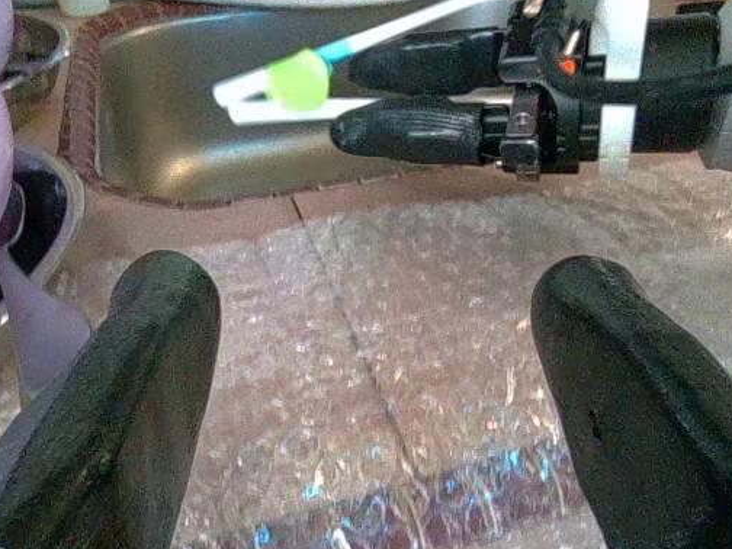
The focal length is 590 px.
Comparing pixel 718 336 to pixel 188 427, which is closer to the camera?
pixel 188 427

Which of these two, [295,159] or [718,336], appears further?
[295,159]

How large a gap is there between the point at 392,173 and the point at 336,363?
0.381 ft

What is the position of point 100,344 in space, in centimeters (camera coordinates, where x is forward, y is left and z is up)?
(7.1, 3.3, -0.9)

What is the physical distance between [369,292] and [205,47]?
377 mm

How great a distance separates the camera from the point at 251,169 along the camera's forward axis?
543 mm

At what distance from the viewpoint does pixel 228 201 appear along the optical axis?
0.246 metres

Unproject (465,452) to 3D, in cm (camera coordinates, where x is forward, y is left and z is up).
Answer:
(15.5, -2.6, -4.6)

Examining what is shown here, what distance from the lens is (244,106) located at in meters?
0.228

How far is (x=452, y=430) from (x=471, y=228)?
0.093 m

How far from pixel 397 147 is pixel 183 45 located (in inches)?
13.22

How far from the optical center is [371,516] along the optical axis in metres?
0.144

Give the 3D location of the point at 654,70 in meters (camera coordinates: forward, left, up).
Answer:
(0.188, -0.091, 0.064)

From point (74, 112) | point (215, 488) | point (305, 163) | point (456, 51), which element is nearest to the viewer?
point (215, 488)

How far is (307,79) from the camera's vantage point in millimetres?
231

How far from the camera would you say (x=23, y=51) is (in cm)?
31.2

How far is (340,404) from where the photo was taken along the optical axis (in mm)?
164

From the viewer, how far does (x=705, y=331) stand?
0.190m

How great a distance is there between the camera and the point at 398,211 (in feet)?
0.779

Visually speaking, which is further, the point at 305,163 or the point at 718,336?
the point at 305,163

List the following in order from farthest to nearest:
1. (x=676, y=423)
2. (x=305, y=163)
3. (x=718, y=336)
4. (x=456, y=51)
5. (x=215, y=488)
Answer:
(x=305, y=163), (x=456, y=51), (x=718, y=336), (x=215, y=488), (x=676, y=423)

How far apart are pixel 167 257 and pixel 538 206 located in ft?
0.580

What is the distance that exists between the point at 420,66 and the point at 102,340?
8.06 inches
